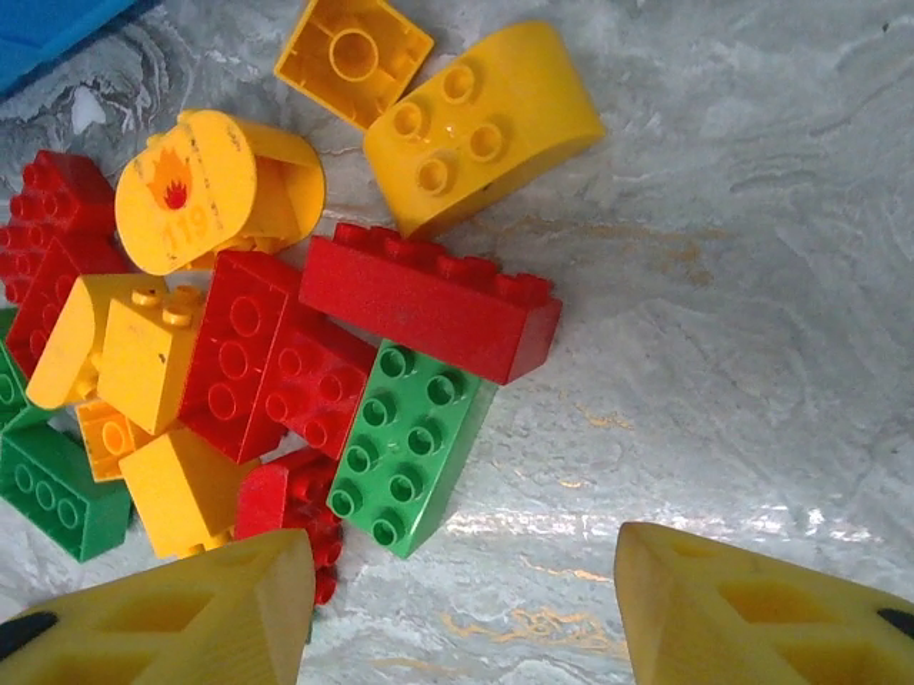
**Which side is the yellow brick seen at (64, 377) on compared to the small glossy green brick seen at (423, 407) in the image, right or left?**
left

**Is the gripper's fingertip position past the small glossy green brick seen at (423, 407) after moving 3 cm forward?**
nope

